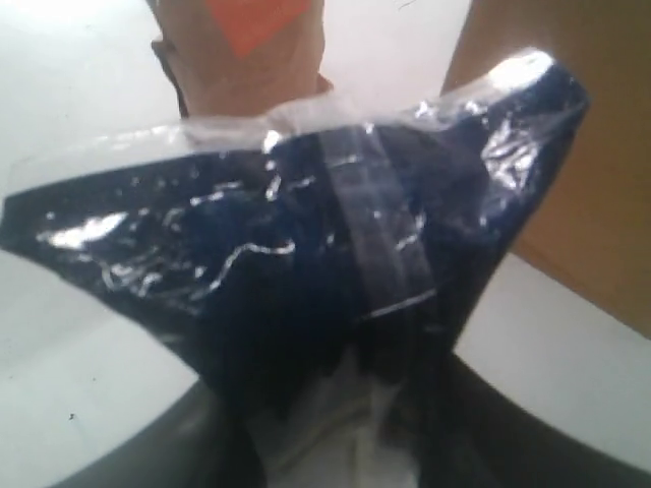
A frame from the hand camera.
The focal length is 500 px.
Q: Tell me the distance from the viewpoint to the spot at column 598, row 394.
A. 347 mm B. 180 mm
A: A.
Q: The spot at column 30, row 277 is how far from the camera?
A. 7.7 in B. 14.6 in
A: B.
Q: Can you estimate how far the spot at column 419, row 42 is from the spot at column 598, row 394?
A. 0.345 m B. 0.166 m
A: A.
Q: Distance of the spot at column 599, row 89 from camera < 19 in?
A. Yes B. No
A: A.
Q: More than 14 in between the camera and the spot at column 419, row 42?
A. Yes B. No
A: A.
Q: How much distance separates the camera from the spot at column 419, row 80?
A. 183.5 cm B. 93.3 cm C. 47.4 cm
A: C.
